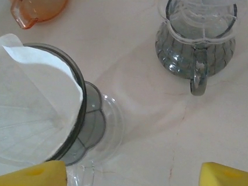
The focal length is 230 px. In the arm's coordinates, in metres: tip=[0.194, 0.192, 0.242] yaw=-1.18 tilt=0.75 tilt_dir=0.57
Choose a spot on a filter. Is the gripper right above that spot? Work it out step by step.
Filter: at (9, 109)
Going straight down, the gripper lands at: (158, 160)
Gap right in the image ≈ -0.122 m
Gap up in the image ≈ 0.045 m
Image right, in the arm's axes = (cos(yaw), sin(yaw)) = (cos(-1.18), sin(-1.18)) = (0.381, -0.925)
Image up, in the arm's axes = (-sin(yaw), cos(yaw)) = (0.925, 0.381)
Move = gap right · image right + gap up · image up = -0.122 · (0.381, -0.925) + 0.045 · (0.925, 0.381) = (-0.005, 0.130) m
Goal = tip + move = (0.194, 0.192) + (-0.005, 0.130) = (0.189, 0.322) m
Length of the move = √((-0.005)² + 0.130²) = 0.130 m
Lined up (within 0.02 m)? 0.130 ≥ 0.02, so no
